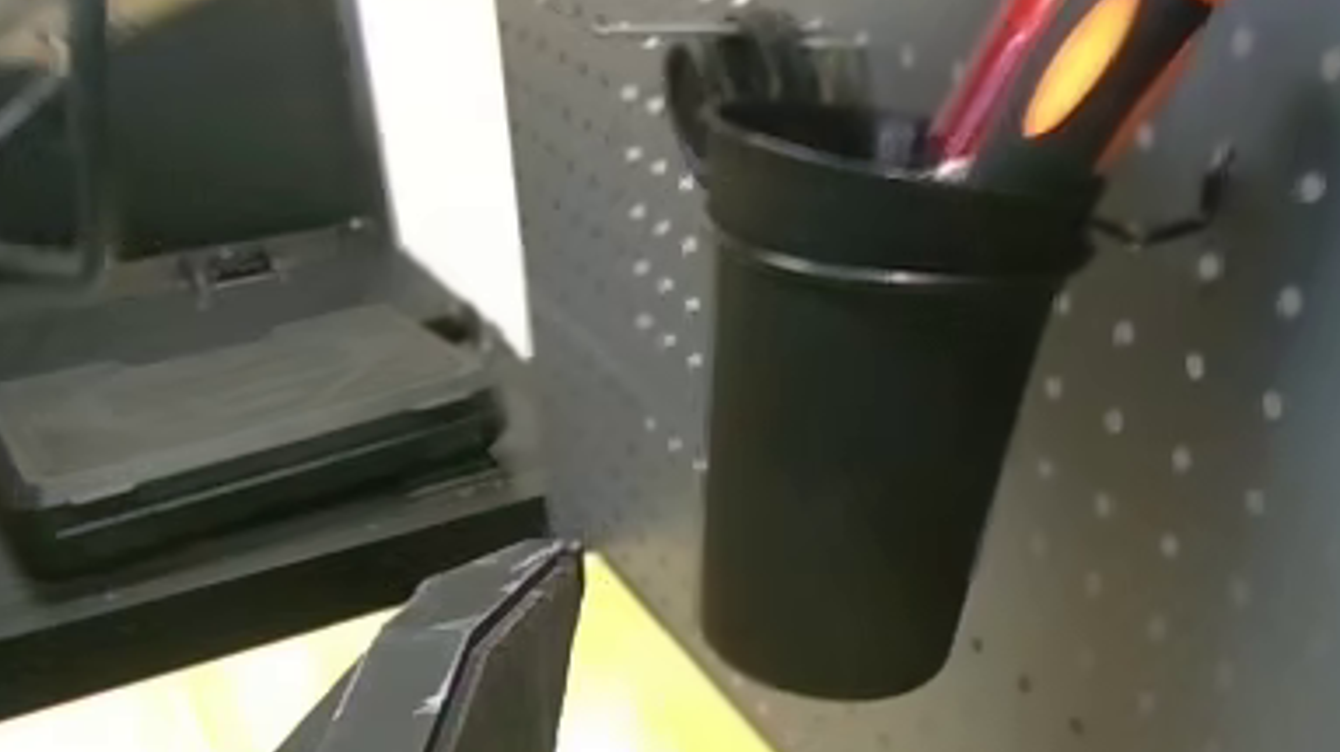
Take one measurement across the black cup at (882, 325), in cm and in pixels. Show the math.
Real size ≈ 13.2 cm
Edge pixels: (841, 696), (906, 119)
Size in pixels = sqrt((906 - 841)^2 + (696 - 119)^2) = 581 px
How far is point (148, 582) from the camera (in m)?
0.897
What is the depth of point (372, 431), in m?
0.985
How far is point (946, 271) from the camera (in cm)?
26.0
